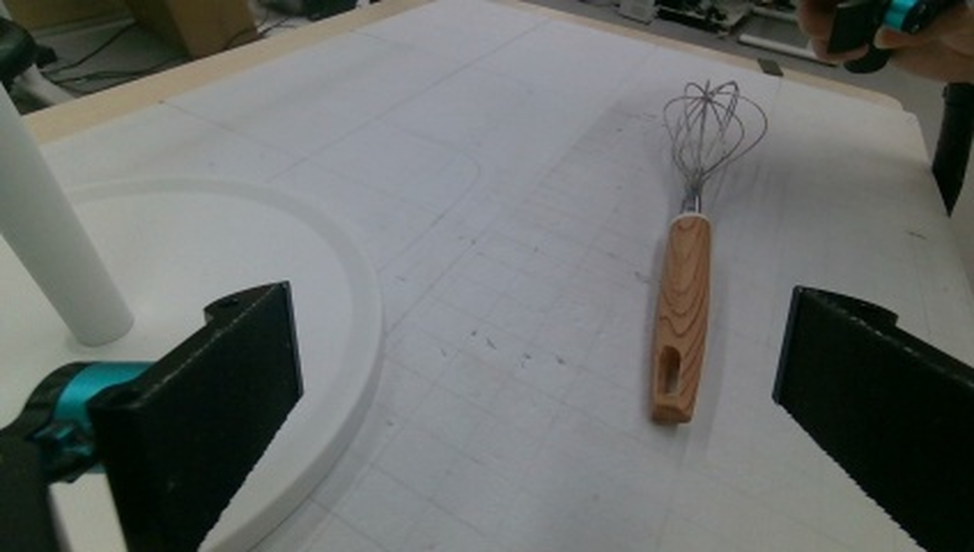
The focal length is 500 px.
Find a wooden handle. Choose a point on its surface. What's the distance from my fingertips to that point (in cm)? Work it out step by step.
Where the fingertips would meet: pixel (529, 309), depth ≈ 11.4 cm
Wooden handle: pixel (681, 302), depth ≈ 21.9 cm
Forward = object depth − fingertip depth = 21.9 − 11.4 = 10.5 cm
Right of the fingertips ≈ 7.5 cm
Down from the fingertips ≈ 0.4 cm
Straight-line distance = √(forward² + right² + down²) = √(10.5² + 7.5² + 0.4²) = 12.9 cm
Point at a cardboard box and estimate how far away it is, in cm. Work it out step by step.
Location: (205, 26)
Edges: (148, 28), (256, 28)
Size in the image = 256 − 148 = 108 px
Real size ≈ 37.7 cm
Depth = focal length × real size / size in the image = 500 × 37.7 / 108 = 174.5 cm
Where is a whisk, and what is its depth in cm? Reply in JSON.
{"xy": [704, 118], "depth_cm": 41.3}
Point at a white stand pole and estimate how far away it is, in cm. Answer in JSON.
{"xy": [42, 231], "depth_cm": 15.4}
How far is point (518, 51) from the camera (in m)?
0.487
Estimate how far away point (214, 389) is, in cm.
6.8
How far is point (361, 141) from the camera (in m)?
0.333
